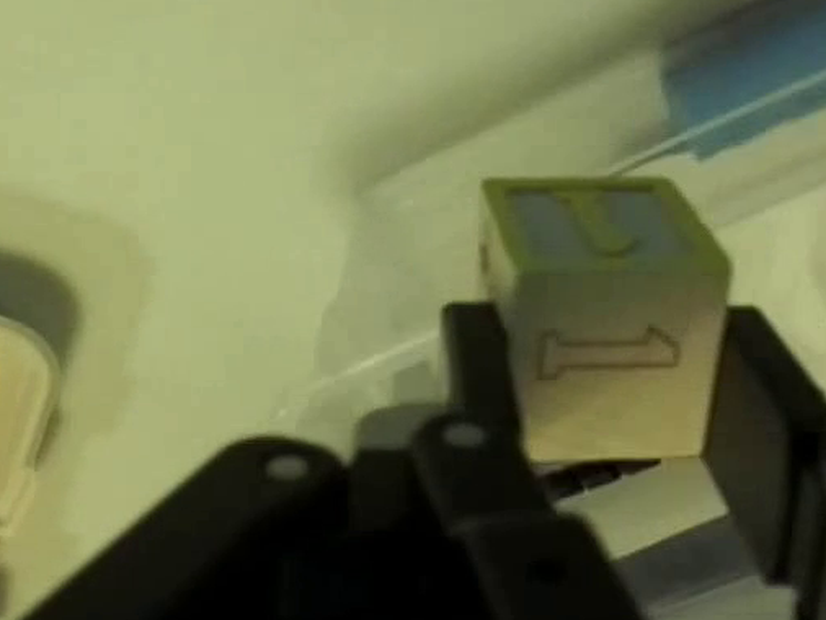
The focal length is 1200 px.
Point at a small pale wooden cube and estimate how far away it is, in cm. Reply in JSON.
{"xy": [603, 256], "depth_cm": 15.4}
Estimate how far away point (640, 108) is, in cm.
37.1
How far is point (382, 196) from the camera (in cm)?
38.2
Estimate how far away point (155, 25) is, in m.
0.34
